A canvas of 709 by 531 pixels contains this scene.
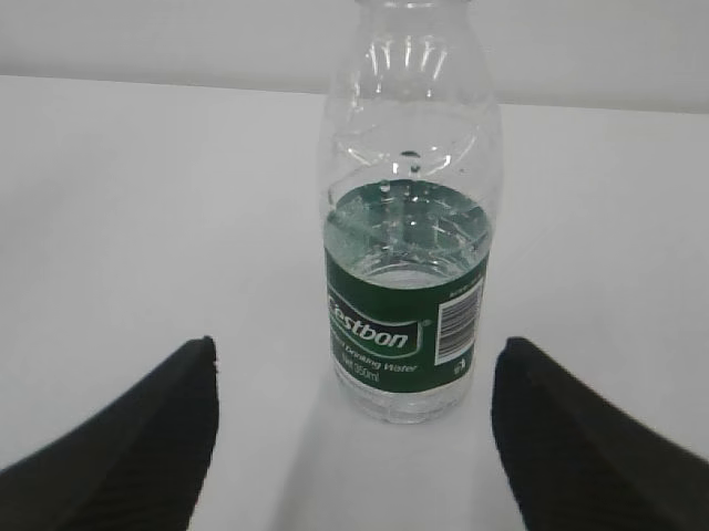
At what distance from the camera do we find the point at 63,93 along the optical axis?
19.34 inches

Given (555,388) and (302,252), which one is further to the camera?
(302,252)

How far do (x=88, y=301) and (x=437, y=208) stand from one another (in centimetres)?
20.6

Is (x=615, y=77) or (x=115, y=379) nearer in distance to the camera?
(x=115, y=379)

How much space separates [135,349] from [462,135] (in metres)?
0.27

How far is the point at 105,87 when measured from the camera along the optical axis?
49.8 centimetres

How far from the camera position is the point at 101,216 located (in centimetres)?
34.2

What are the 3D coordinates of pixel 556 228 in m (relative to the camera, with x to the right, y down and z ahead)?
(0.118, -0.010, 0.321)

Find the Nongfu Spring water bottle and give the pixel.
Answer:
[408,299]

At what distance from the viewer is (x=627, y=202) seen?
33.7 cm

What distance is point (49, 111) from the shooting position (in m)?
0.46

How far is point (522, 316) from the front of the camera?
0.27 m

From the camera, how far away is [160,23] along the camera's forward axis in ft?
1.58

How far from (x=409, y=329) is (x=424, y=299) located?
1.4cm

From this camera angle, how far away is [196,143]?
0.41 meters

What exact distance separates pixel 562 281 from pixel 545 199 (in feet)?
0.25

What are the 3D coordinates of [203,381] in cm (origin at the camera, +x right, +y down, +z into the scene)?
(-3.0, 2.7, 10.7)

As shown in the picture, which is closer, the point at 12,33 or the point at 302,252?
the point at 302,252
